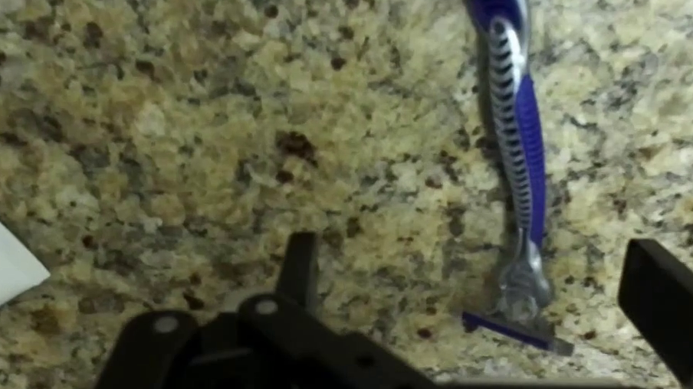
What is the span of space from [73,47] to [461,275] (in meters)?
0.14

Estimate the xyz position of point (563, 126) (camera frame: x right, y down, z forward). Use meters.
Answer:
(0.069, -0.022, 0.176)

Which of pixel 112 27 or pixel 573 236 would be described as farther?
pixel 573 236

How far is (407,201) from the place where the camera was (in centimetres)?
18.3

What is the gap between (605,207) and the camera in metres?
0.19

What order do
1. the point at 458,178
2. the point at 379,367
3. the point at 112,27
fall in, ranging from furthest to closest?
the point at 458,178 → the point at 112,27 → the point at 379,367

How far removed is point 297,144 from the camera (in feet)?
0.57

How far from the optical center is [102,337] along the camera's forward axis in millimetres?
198

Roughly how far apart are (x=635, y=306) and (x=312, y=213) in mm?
98

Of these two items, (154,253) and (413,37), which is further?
(154,253)

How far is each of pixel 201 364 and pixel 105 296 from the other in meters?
0.10

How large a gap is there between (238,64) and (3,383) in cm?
14.2

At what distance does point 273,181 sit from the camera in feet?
0.58

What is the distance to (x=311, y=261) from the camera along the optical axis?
0.14 m

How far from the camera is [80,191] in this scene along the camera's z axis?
0.18 meters

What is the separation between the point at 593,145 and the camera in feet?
0.59

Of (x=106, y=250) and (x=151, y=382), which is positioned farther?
(x=106, y=250)

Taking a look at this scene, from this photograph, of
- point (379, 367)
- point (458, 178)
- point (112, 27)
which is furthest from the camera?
point (458, 178)

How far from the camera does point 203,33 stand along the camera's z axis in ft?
0.53

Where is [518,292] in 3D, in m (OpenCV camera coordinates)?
(0.060, 0.034, 0.194)

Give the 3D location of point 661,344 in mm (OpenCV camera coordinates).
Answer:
(78, 37, 136)

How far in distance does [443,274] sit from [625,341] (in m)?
0.08

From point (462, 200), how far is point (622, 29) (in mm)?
70
